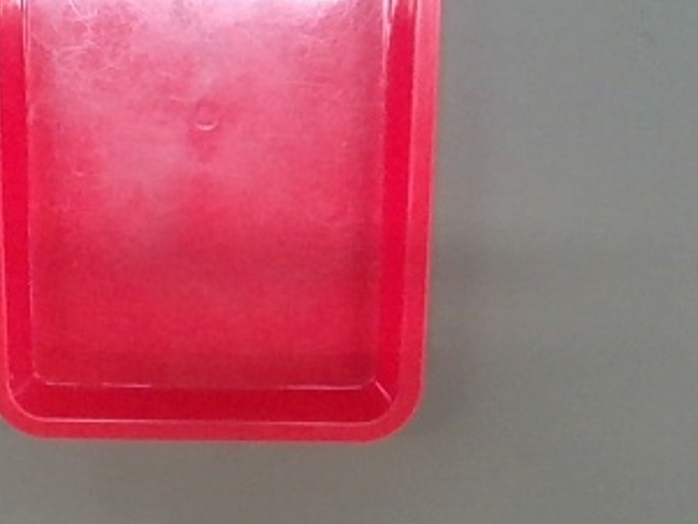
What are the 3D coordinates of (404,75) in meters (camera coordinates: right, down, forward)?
(0.031, -0.109, 0.530)

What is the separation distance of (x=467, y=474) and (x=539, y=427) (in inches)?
2.16

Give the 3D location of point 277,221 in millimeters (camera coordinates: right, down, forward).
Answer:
(-45, -25, 555)

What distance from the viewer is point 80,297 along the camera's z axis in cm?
54.9

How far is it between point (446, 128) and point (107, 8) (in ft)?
0.711

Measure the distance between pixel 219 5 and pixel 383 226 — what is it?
167 millimetres

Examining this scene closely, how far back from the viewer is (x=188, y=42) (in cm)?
52.5

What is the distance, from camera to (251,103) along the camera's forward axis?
1.764 ft

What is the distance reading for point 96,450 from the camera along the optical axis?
0.571 m

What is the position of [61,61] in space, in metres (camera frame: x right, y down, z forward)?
(-0.172, -0.121, 0.517)

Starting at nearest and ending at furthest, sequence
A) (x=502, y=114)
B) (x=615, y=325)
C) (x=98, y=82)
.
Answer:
(x=98, y=82), (x=502, y=114), (x=615, y=325)

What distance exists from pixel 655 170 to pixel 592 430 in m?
0.170

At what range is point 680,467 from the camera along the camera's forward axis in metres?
0.625

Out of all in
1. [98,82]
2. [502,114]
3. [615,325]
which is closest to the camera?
[98,82]

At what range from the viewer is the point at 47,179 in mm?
530

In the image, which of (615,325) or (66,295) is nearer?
(66,295)

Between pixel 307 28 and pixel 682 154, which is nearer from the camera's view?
pixel 307 28

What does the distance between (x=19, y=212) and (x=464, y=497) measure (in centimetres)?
34.0

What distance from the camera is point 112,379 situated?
1.845 feet

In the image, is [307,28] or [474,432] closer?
[307,28]

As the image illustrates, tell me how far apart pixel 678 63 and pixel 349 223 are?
0.718 ft

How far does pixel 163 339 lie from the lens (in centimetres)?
56.1

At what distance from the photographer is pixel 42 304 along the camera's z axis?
1.792 ft
